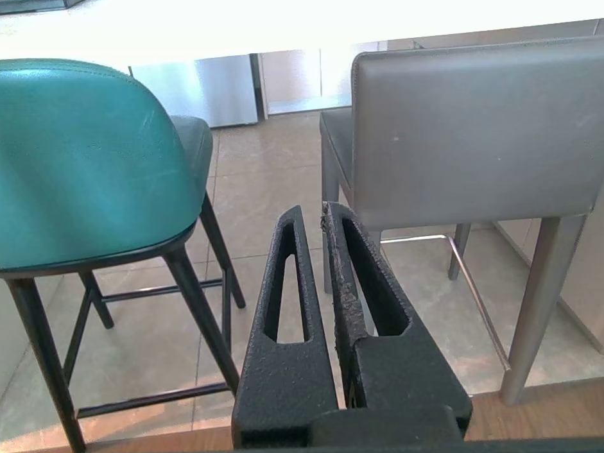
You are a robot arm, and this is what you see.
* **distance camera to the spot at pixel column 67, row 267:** 61cm
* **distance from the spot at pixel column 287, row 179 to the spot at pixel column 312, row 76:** 82cm
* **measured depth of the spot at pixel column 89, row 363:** 112cm
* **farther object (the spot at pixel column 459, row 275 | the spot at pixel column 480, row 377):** the spot at pixel column 459, row 275
